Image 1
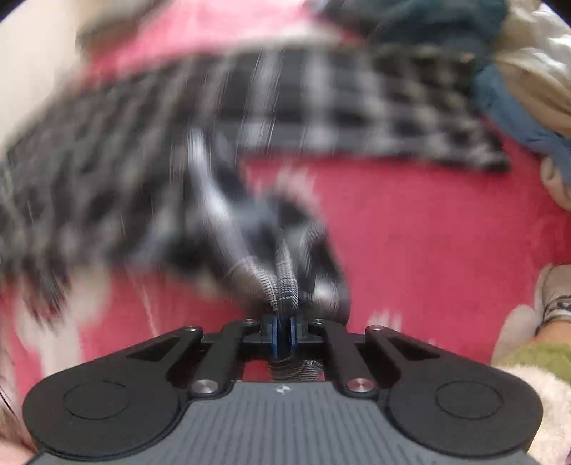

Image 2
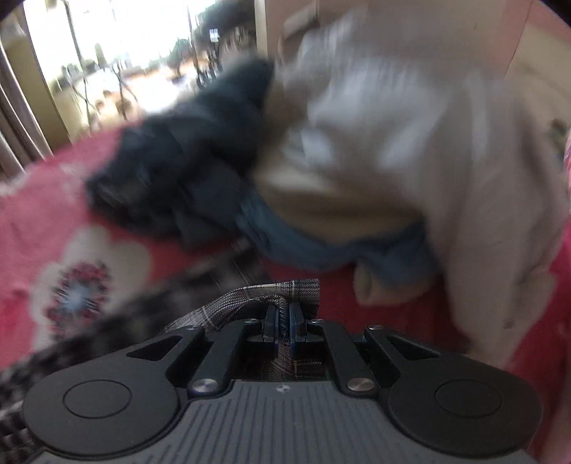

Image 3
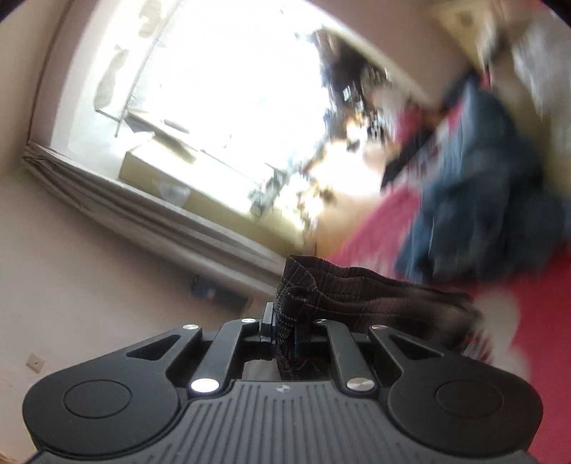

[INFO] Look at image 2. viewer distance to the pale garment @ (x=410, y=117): 0.137 metres
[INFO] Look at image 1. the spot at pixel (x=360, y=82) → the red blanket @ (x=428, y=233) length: 0.217 metres
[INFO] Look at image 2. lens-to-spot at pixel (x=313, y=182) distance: 0.219 metres
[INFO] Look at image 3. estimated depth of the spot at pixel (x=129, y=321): 1.288 metres
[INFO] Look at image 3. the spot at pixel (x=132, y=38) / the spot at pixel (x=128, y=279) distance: 2.335 metres
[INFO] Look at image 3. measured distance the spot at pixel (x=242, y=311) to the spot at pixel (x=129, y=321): 0.755 metres
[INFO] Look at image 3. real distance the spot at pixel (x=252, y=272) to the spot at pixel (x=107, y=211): 1.071 metres
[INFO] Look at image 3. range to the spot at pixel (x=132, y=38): 1.717 metres
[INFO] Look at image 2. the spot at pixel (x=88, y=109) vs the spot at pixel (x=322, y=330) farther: The spot at pixel (x=88, y=109)
